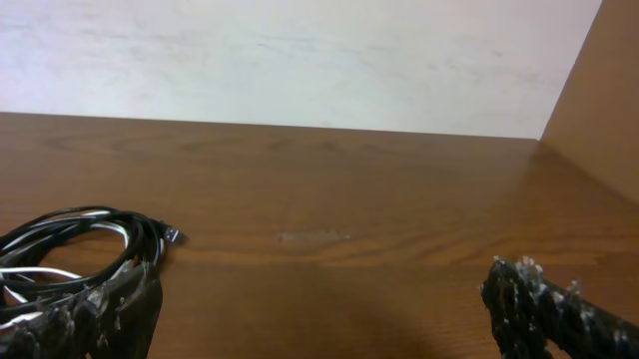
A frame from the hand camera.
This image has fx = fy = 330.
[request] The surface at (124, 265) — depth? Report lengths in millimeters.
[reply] 282 millimeters
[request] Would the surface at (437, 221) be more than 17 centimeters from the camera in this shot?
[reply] yes
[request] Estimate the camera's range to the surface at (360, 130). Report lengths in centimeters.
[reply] 63.6 centimeters
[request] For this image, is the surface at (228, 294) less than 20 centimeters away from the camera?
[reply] no
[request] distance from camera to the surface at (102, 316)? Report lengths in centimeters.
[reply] 6.9 centimeters
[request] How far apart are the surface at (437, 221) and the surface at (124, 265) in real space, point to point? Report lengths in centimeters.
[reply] 34.4 centimeters
